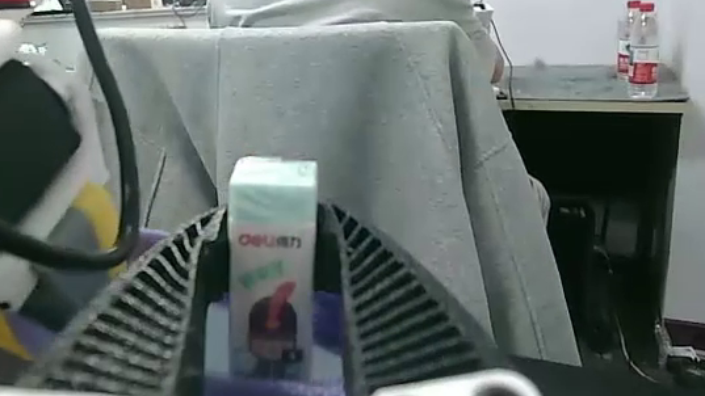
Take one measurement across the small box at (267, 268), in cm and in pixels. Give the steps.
Real span ~ 1.8 cm
Opposite edges: (229, 268), (314, 268)
Apparent span = 314 - 229 = 85 px
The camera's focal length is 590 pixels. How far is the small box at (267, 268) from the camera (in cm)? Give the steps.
Depth = focal length * real span / apparent span = 590 * 1.8 / 85 = 12.5 cm
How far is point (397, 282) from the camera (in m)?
0.103
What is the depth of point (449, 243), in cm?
57.7
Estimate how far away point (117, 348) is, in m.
0.088
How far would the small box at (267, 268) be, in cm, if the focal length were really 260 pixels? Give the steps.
Depth = focal length * real span / apparent span = 260 * 1.8 / 85 = 5.5 cm
